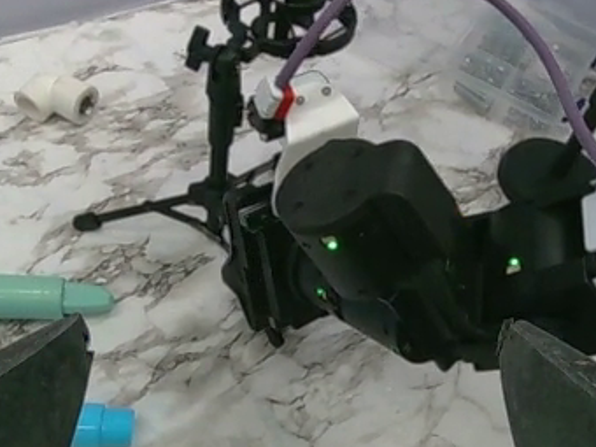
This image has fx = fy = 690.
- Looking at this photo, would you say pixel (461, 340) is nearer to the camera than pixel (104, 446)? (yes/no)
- Yes.
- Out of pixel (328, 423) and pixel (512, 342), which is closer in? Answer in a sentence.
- Comparing pixel (328, 423) and pixel (512, 342), the smaller distance from the camera belongs to pixel (512, 342).
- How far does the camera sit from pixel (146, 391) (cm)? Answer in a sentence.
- From the viewpoint of this photo, pixel (146, 391) is 49.6 centimetres away.
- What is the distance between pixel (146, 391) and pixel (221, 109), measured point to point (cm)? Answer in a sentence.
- As the crow flies, pixel (146, 391) to pixel (221, 109) is 20.9 centimetres.
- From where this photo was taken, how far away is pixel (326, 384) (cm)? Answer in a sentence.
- The depth of pixel (326, 384) is 51.8 centimetres.
